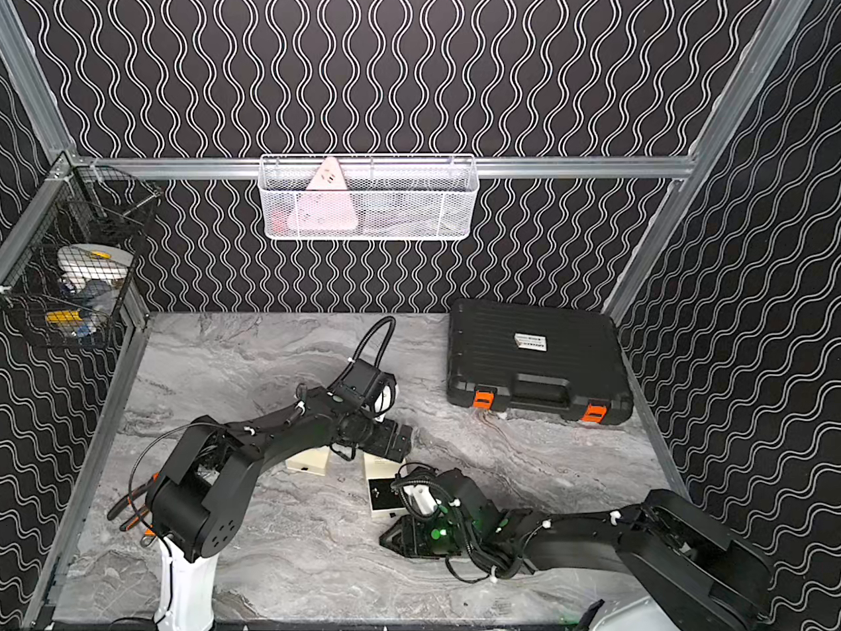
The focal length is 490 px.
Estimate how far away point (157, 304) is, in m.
1.268
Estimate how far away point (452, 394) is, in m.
1.030
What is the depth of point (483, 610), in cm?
81.4
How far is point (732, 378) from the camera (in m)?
0.859
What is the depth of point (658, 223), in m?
1.041
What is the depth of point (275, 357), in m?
1.151
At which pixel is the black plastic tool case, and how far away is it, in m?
(501, 357), 1.065 m
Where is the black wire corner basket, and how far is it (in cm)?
(66, 279), 84.5 cm
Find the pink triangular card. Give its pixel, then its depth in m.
(328, 205), 0.878 m
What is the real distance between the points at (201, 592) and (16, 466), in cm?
43.9
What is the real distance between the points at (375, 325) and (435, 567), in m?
0.434
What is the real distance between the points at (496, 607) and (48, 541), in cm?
80.9
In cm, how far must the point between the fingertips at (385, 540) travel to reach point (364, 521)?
5.5
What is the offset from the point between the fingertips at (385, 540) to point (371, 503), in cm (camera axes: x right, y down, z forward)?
-2.3, -5.7, 2.9
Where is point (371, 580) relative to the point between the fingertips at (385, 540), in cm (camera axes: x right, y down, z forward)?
-2.6, 5.8, -2.7
